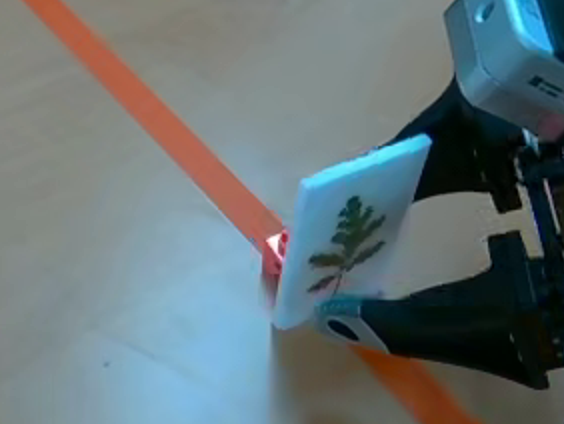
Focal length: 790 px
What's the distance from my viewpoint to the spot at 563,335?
Roughly 24.8 cm.
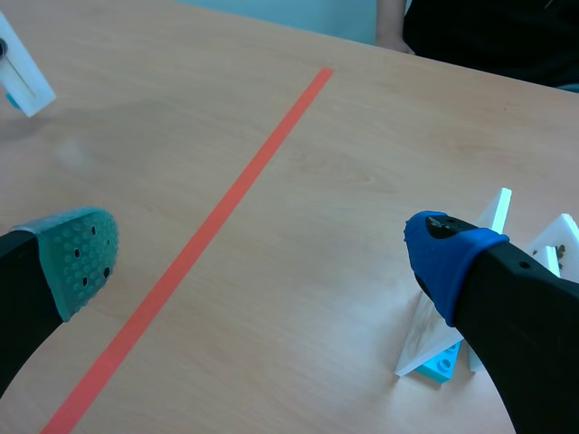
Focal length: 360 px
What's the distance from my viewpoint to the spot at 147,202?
Roughly 40.2 cm.
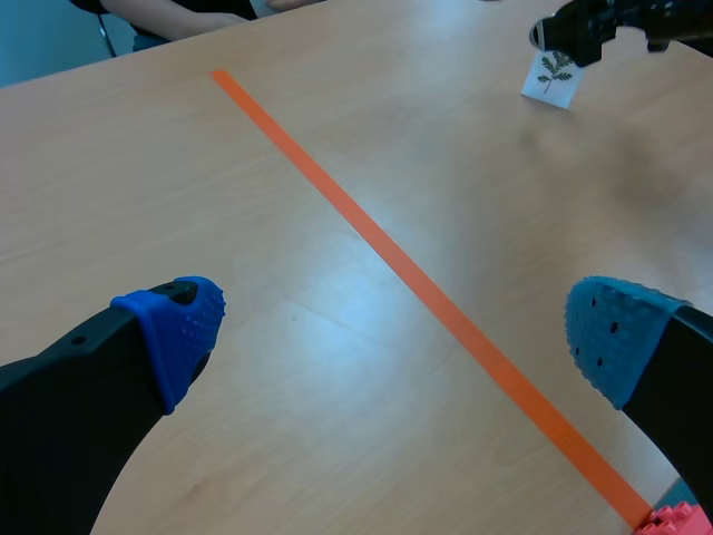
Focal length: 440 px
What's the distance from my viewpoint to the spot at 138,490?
Roughly 26.5 cm.
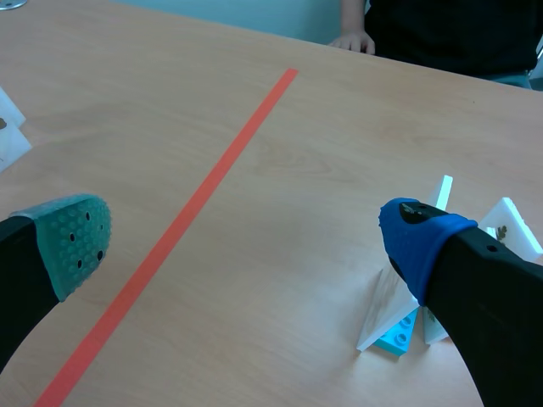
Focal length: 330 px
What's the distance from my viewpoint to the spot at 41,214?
Roughly 8.4 cm.
